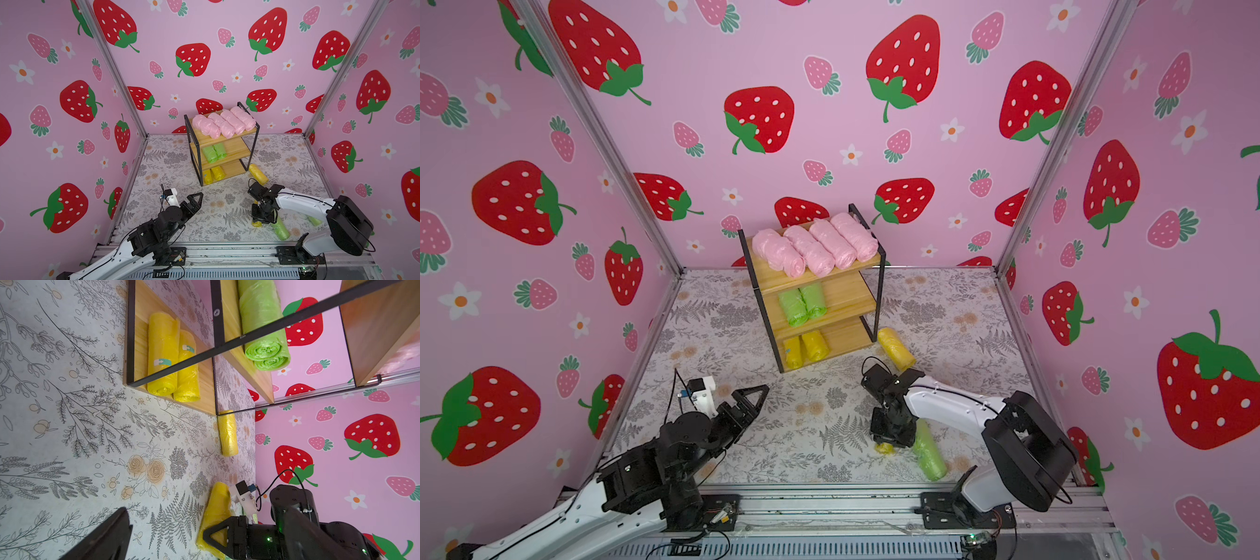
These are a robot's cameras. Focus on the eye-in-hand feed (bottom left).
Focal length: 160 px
Projected onto the approach axis, the distance from the fingertips to the yellow roll at (215, 512) comes to 179 mm.
The yellow roll at (215, 512) is positioned to the gripper's right.
